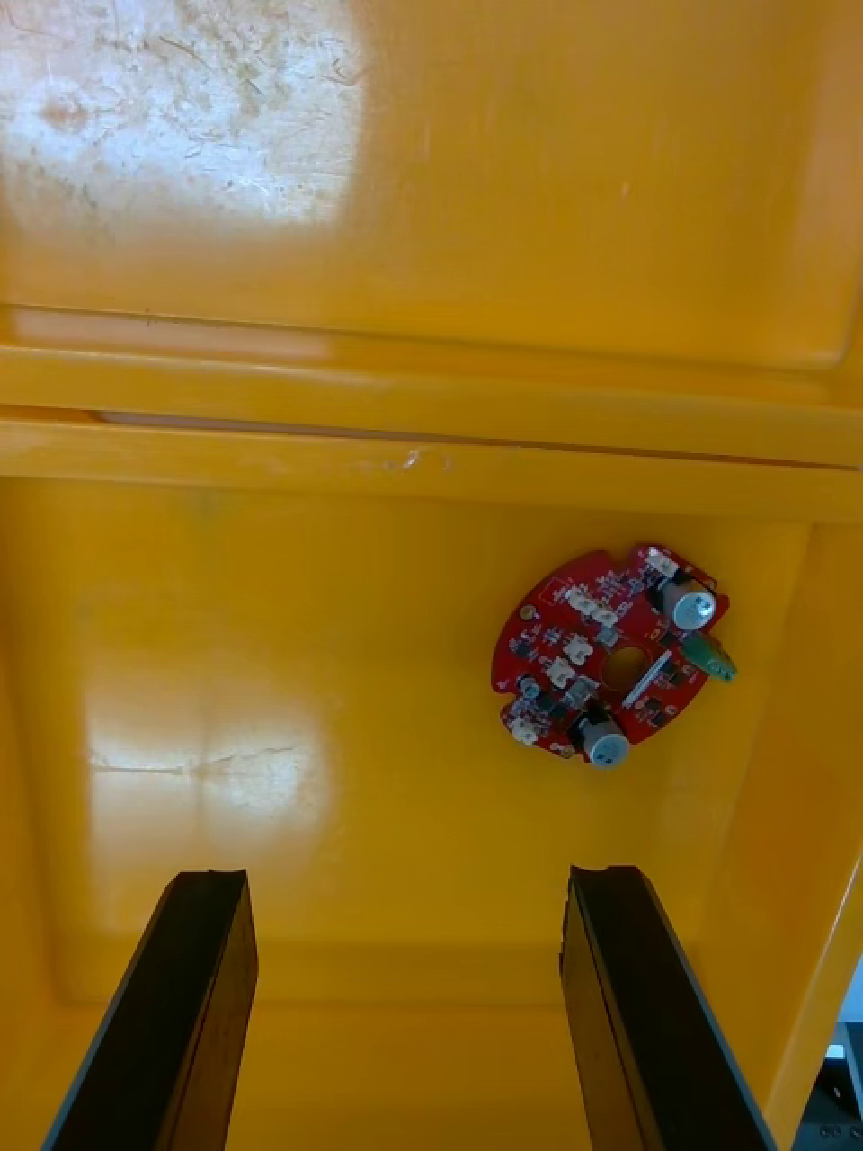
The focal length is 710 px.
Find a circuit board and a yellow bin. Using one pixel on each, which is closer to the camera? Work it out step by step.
Circuit board: pixel (594, 630), depth ≈ 25.7 cm
Yellow bin: pixel (288, 385), depth ≈ 17.5 cm
Depths: 17.5 < 25.7
Closer to the camera: yellow bin
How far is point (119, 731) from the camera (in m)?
0.28
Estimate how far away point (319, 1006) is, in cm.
33.6
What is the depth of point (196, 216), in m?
0.22
